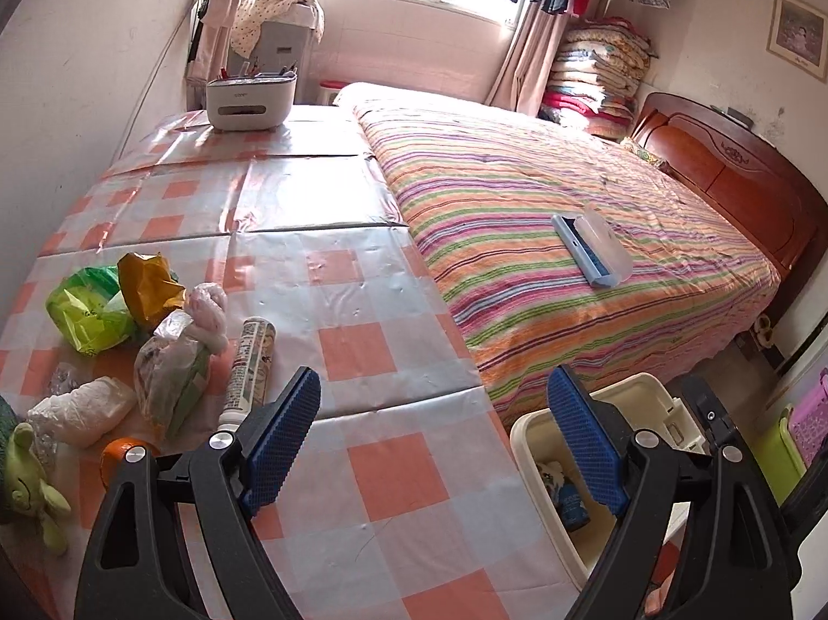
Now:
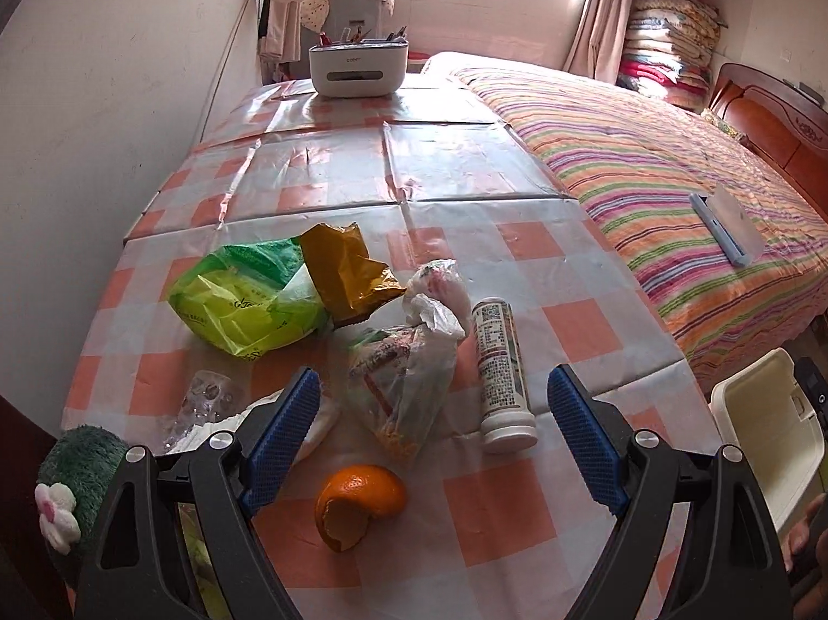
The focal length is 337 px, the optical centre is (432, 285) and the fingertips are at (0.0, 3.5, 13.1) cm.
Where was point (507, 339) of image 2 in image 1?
[251, 352]
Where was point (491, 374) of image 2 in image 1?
[231, 380]
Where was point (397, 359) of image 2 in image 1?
[153, 357]
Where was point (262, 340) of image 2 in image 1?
[93, 340]
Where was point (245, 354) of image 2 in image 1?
[84, 350]
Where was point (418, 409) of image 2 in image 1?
[161, 396]
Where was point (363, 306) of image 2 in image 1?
[155, 318]
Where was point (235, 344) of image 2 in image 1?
[80, 343]
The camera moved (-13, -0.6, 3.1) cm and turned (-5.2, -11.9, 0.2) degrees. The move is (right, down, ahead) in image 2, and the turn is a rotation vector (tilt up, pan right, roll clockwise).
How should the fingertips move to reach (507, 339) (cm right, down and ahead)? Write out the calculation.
Match in image 1: (251, 352)
Lens distortion: too large to triangulate
Depth ≈ 20.9 cm
Right of the camera = (x - centre x) * depth / focal length = (507 - 432) * 20.9 / 337 = 4.7 cm
Down from the camera = (y - centre y) * depth / focal length = (339 - 285) * 20.9 / 337 = 3.3 cm
From the fingertips = (right, down, depth) - fingertips = (4.7, 3.3, 20.9) - (0.0, 3.5, 13.1) = (4.7, -0.2, 7.8) cm
Would the fingertips close on that exact spot? no
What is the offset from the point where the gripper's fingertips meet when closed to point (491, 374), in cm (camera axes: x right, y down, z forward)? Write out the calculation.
Match in image 1: (231, 380)
Lens distortion: too large to triangulate
Depth ≈ 19.5 cm
Right of the camera ≈ 3.5 cm
Down from the camera ≈ 5.3 cm
From the fingertips = (right, down, depth) - fingertips = (3.5, 5.3, 19.5) - (0.0, 3.5, 13.1) = (3.5, 1.8, 6.4) cm
Would the fingertips close on that exact spot? no
